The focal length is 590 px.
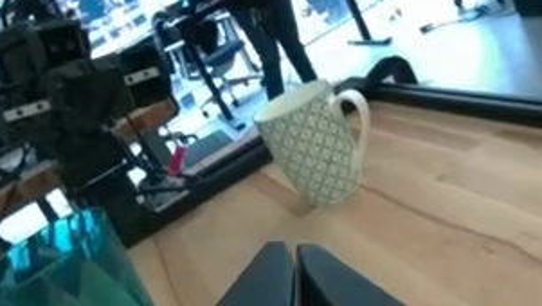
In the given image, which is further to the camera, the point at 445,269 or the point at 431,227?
the point at 431,227

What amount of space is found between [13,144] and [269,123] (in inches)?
9.36

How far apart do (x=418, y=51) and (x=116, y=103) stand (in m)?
3.837

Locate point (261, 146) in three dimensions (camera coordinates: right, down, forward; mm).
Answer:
(-13, -8, 824)

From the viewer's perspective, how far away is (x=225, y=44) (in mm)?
4825

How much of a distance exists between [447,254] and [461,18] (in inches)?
168.28

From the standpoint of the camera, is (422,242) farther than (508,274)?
Yes

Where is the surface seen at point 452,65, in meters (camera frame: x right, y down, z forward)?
(1.089, -0.522, 3.571)

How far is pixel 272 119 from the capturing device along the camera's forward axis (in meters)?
0.553

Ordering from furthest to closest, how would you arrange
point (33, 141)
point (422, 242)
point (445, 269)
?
1. point (33, 141)
2. point (422, 242)
3. point (445, 269)

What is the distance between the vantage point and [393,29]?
15.823ft

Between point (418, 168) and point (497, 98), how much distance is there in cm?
11.2

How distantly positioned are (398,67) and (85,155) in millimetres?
430

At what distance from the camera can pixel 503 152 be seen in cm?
51.9

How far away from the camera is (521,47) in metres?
3.283

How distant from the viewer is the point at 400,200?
52.7 centimetres

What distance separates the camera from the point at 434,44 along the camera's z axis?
13.568ft

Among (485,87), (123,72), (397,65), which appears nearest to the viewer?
(123,72)

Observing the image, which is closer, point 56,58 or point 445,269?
point 445,269

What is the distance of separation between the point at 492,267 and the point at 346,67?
4.083m

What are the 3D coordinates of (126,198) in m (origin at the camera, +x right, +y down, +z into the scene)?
(-0.185, 0.059, 0.748)

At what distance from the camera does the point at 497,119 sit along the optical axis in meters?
0.578

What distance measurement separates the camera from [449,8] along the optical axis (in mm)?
4514
